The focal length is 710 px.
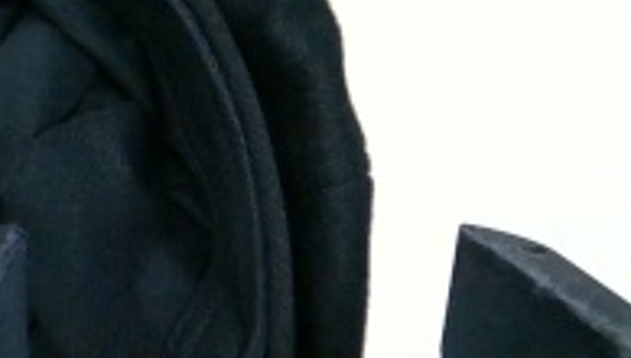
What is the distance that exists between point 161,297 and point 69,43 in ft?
0.228

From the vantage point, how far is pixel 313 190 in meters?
0.138

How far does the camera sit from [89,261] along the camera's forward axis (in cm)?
16.0

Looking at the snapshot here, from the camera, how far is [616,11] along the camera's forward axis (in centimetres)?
25.9

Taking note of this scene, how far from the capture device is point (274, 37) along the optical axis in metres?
0.143

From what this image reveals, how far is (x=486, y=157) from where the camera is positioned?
0.225 metres

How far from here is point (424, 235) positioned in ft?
0.690

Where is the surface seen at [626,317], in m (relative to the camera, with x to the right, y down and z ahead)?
(0.032, 0.015, 0.081)

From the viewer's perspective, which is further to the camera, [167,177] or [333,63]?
[167,177]

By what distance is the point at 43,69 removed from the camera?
0.171 metres

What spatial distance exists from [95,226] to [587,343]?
0.116m

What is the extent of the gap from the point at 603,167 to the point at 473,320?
0.473 ft

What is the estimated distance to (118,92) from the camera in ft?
0.588

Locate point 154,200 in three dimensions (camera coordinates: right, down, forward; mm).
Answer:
(-40, 5, 172)

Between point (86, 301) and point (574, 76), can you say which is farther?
point (574, 76)

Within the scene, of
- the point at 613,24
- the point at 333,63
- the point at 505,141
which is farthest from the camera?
the point at 613,24

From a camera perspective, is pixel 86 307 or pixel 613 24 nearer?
pixel 86 307

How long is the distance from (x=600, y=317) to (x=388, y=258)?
0.413ft

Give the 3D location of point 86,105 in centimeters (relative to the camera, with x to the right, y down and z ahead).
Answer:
(-5.9, -1.9, 17.6)

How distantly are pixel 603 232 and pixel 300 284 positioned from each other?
116mm

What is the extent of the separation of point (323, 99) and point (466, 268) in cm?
5.1

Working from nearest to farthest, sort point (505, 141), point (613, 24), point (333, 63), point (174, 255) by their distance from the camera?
point (333, 63) → point (174, 255) → point (505, 141) → point (613, 24)

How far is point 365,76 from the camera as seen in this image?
0.234 metres
